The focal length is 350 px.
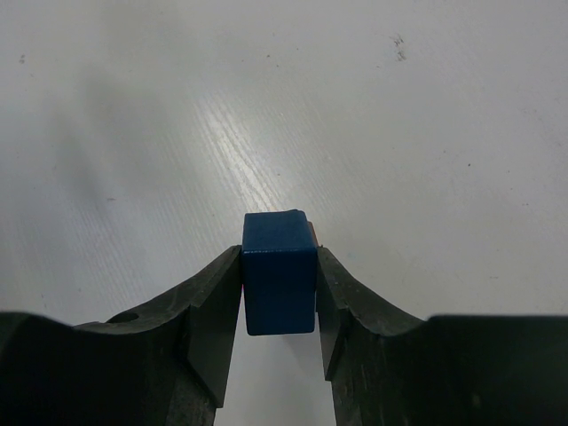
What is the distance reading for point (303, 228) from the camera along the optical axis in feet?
0.498

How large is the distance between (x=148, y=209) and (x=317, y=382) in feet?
0.597

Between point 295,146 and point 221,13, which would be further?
point 221,13

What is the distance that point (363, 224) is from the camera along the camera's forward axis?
268 mm

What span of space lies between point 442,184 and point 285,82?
0.155 m

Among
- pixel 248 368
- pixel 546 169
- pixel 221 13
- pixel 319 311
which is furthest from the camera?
pixel 221 13

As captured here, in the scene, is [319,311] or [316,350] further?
[316,350]

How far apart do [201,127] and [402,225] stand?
18.2 cm

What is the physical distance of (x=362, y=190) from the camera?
27.5 centimetres

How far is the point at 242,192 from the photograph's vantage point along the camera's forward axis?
27.7 cm

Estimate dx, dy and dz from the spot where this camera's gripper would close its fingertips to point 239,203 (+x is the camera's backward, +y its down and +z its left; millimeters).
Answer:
(-125, -24, 36)

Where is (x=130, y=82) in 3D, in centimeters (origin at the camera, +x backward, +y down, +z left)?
(-30.2, -11.2, 14.1)

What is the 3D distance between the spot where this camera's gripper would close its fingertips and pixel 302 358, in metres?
0.131

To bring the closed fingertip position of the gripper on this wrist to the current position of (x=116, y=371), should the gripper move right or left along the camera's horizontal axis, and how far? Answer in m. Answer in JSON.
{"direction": "left", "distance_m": 0.020}

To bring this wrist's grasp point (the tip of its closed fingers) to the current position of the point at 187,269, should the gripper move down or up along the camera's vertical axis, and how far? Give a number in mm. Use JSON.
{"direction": "down", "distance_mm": 26}

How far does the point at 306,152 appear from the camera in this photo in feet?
0.929

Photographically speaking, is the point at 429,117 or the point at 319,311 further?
the point at 429,117

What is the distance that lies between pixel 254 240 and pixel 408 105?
0.212 meters

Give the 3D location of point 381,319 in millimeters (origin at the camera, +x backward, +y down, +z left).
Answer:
(-73, 23, -19)

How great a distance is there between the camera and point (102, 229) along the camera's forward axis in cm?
27.3

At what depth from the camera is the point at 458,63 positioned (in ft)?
0.979

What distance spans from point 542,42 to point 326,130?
0.208 metres

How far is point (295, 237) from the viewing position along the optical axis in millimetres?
144

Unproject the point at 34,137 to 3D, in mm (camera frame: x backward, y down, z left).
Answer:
(-293, -62, 219)

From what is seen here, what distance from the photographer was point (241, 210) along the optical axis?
27.3cm

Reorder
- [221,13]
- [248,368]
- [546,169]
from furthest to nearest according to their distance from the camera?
[221,13] > [546,169] > [248,368]

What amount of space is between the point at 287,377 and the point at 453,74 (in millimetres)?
279
